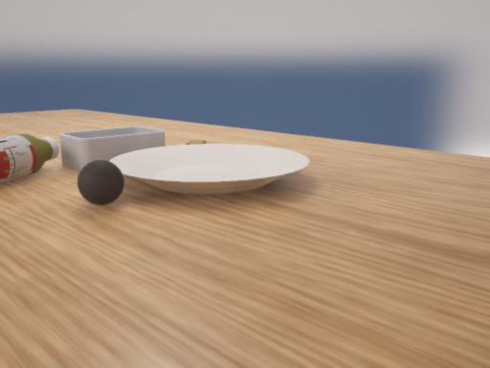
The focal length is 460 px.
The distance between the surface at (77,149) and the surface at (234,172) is 199 millimetres.
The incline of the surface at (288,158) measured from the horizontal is 27 degrees.
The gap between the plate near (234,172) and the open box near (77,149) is 14 millimetres.
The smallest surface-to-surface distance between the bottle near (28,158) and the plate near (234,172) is 91 millimetres.
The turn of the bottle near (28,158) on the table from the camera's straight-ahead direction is 15 degrees.
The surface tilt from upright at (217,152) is 64 degrees.
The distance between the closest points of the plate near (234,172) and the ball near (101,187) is 6 millimetres.
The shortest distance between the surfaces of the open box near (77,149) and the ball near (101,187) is 132 millimetres.
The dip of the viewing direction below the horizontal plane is 14 degrees.
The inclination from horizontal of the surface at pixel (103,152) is 90 degrees.
